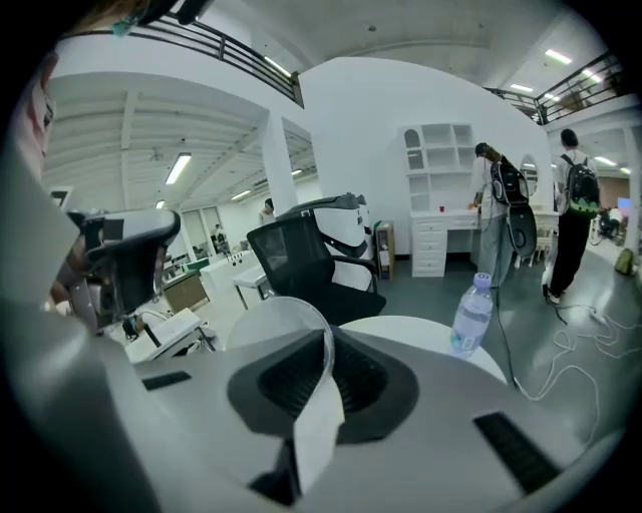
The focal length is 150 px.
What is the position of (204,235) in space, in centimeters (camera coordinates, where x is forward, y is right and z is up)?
(469.8, -460.7, 69.5)

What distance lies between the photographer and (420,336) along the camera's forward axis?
1.045ft

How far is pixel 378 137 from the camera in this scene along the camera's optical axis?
1.697m

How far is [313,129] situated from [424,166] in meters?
1.764

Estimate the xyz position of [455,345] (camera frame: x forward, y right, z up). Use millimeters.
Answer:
(220, 259, -183)

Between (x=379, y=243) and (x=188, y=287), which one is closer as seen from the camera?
(x=379, y=243)

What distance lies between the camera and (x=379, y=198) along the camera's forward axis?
202.5 cm

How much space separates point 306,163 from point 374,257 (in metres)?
3.508

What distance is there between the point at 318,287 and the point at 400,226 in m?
1.650

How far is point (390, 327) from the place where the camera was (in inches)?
14.79

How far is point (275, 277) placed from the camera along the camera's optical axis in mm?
783

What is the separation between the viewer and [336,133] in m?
1.897

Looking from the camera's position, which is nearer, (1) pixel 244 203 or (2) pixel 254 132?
(2) pixel 254 132

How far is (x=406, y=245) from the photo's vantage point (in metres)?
2.123

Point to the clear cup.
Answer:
(270, 322)

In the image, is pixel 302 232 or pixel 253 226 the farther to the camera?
pixel 253 226

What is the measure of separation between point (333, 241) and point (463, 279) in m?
1.631

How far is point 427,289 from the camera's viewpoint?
1.431m
